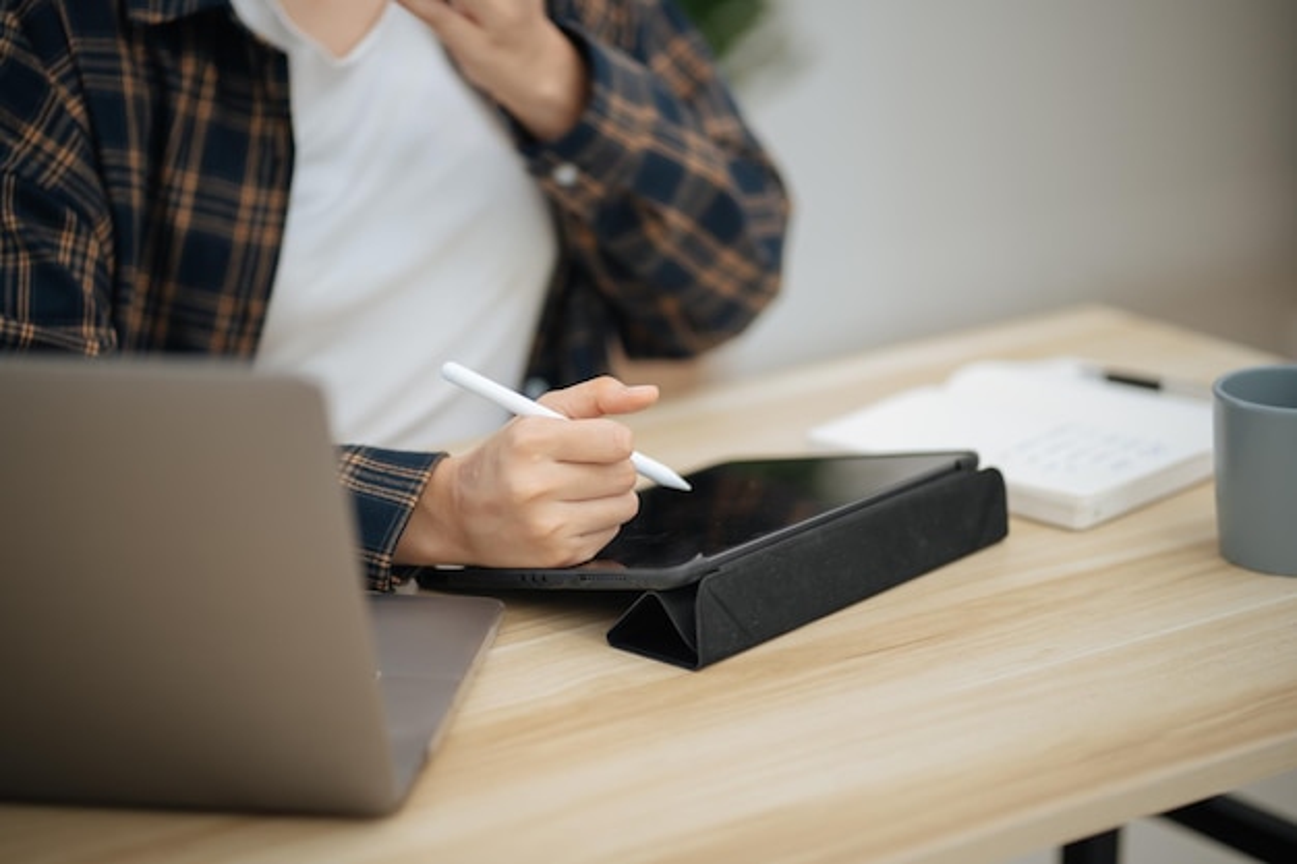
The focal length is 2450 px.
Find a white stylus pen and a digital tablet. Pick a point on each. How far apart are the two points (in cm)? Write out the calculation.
White stylus pen: pixel (541, 411), depth ≈ 122.5 cm
Digital tablet: pixel (722, 519), depth ≈ 122.3 cm
Gap across the image ≈ 10.5 cm
Depth gap = 122.5 - 122.3 = 0.2 cm
Straight-line distance = sqrt(gap across the image^2 + depth gap^2) = sqrt(10.5^2 + 0.2^2) = 10.5 cm
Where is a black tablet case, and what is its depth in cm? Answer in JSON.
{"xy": [815, 572], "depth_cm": 119.3}
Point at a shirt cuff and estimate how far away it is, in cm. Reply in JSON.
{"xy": [384, 502], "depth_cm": 123.5}
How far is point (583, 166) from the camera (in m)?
1.56
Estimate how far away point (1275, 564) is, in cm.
122.7
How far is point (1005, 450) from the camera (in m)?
1.38
